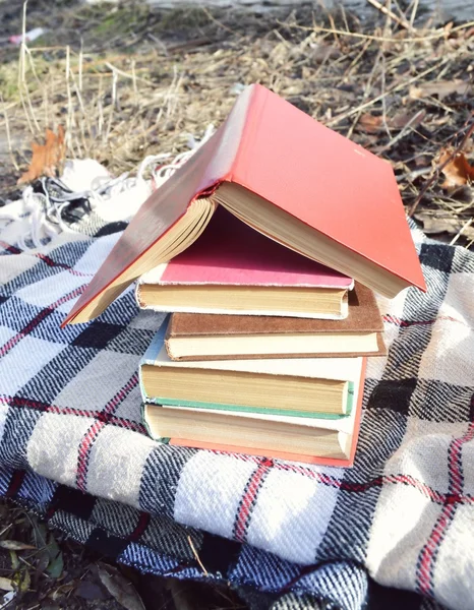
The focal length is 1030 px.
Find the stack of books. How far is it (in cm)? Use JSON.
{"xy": [264, 287], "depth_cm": 64.9}
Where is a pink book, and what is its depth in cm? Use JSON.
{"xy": [244, 277], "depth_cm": 64.2}
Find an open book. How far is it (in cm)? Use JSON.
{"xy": [272, 200], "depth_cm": 61.2}
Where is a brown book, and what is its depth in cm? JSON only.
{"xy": [279, 333], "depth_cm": 65.8}
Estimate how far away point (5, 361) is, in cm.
83.0
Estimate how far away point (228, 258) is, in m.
0.660
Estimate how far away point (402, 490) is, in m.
0.656
